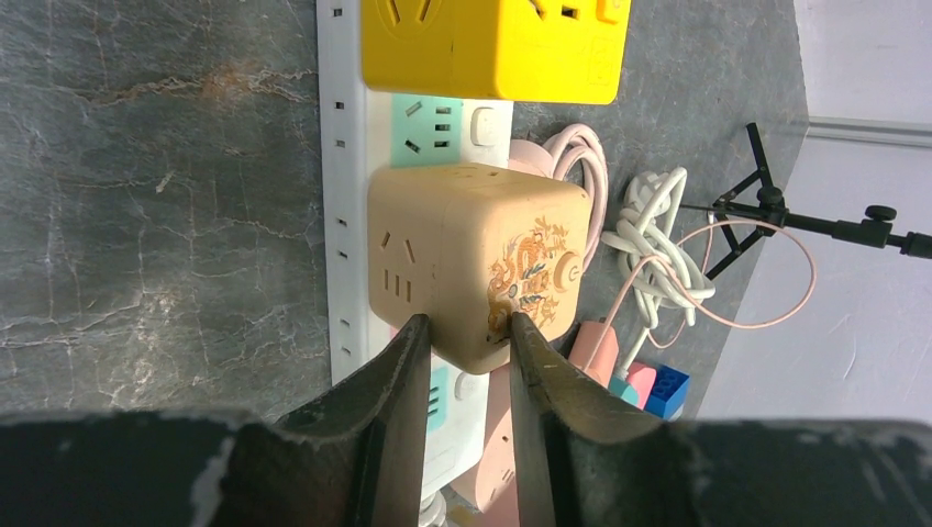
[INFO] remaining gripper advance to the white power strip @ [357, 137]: 0.055 metres
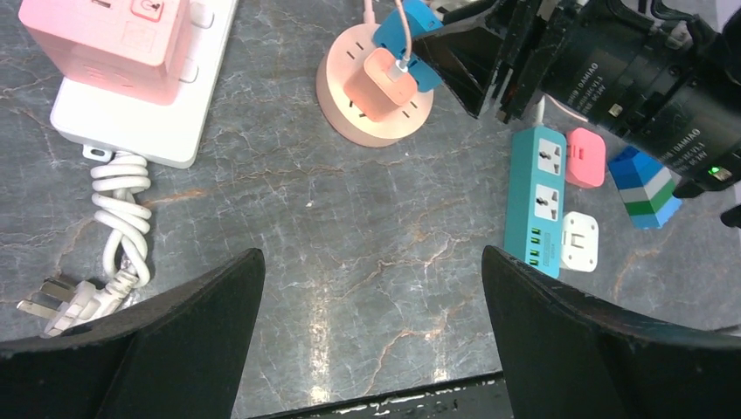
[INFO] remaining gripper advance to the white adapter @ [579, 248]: 0.154 metres
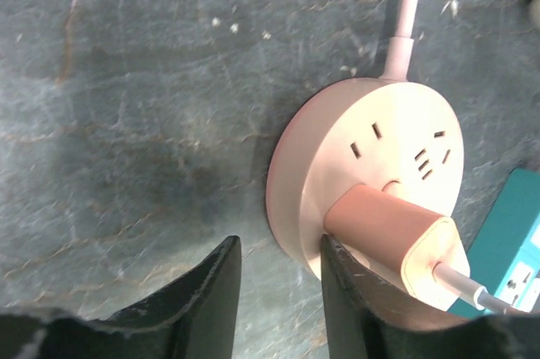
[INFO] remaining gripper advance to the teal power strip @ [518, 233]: 0.057 metres
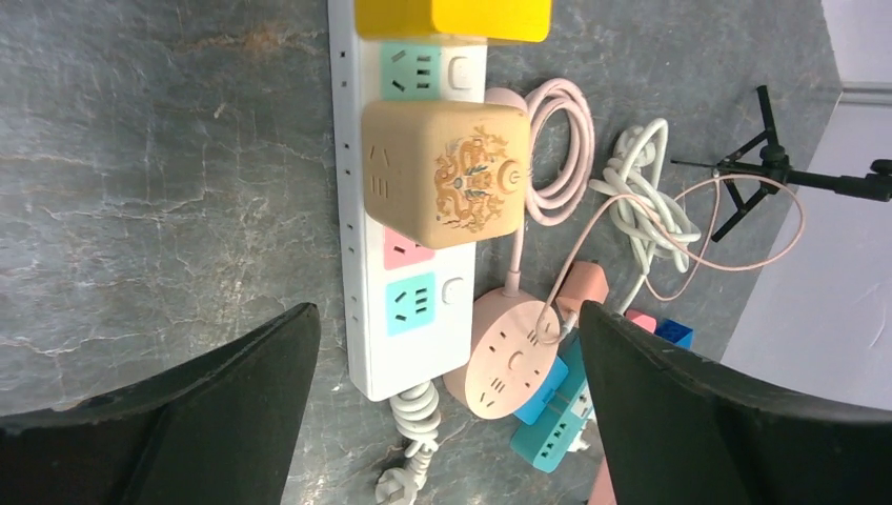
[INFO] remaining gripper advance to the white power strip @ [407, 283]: 0.070 metres
